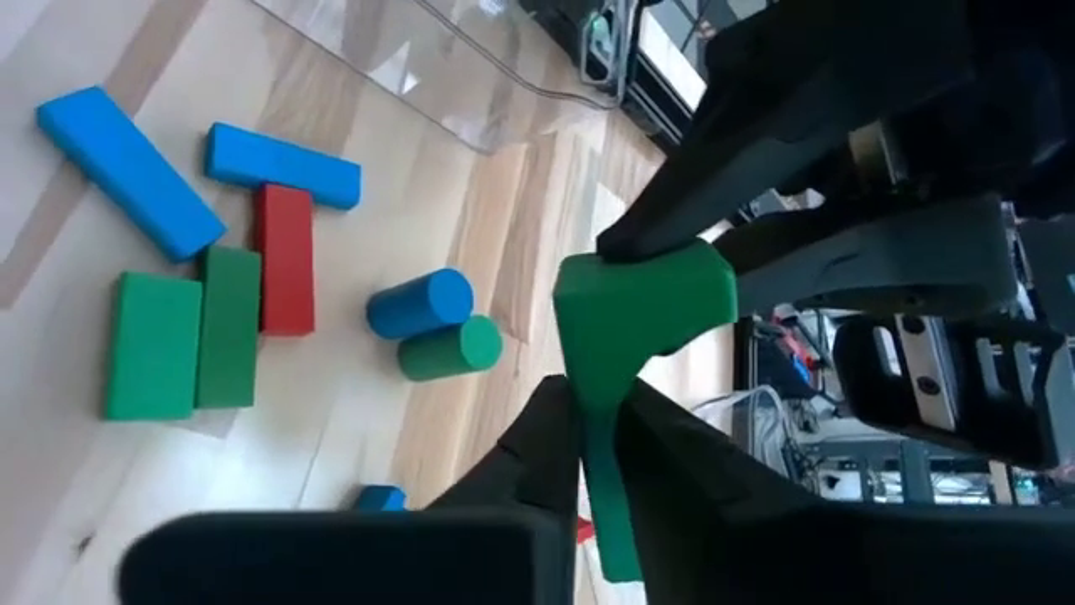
Depth reading at the red bar, in metres?
0.272 m
what depth is the short green block @ [229, 266] at
Use metres.
0.249 m
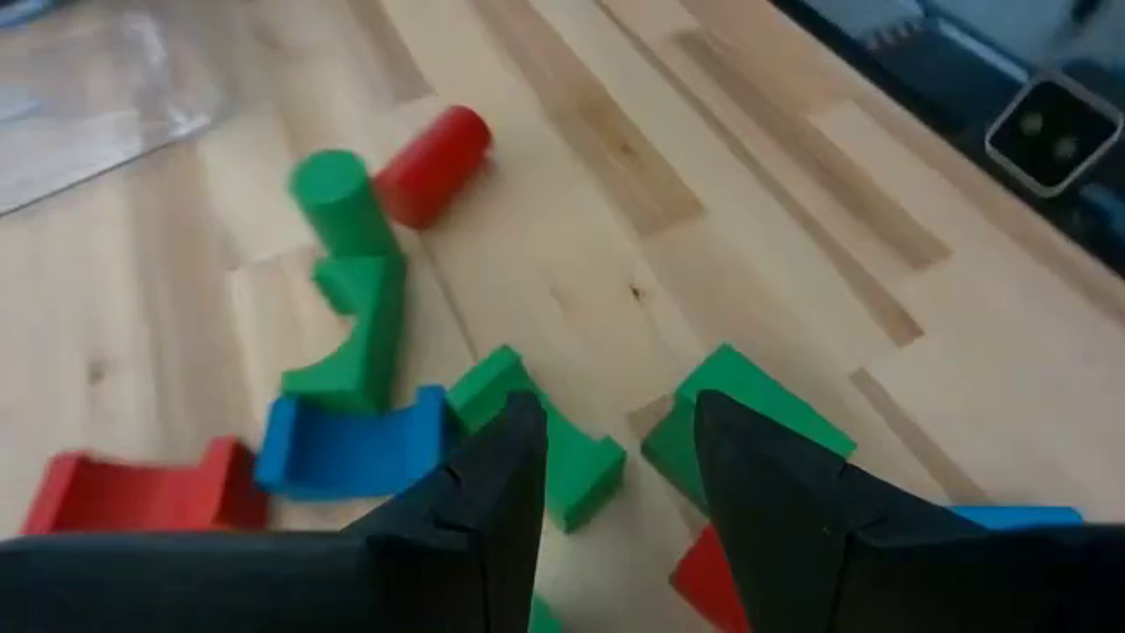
Depth reading at the green cylinder, in metres?
0.211 m
what depth is the small red arch block @ [102, 494] at
Use metres.
0.192 m
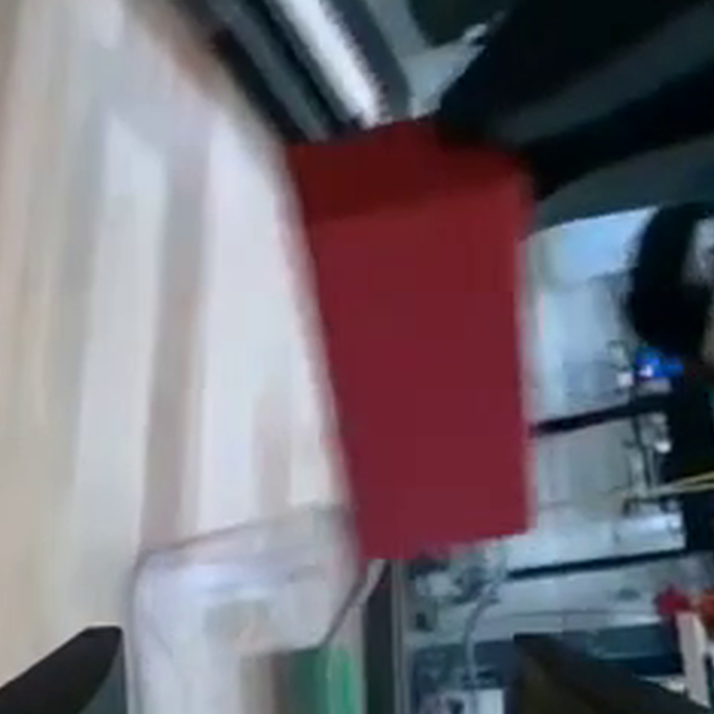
Depth reading at the red block @ [414, 199], in metres?
0.128 m
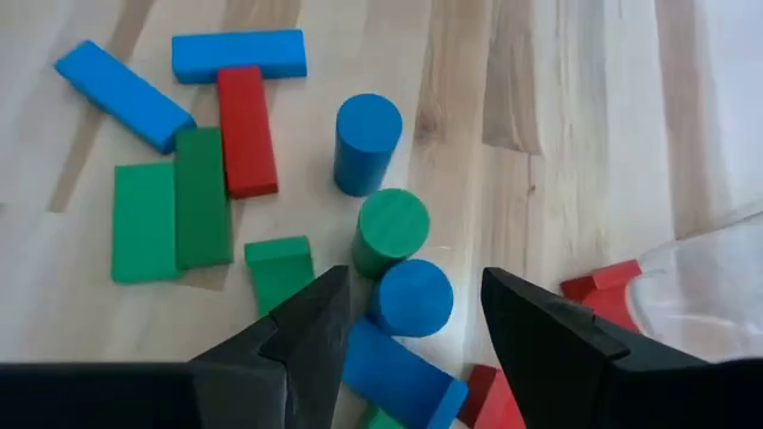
Depth reading at the green cylinder @ [394, 219], in metres?
0.160 m
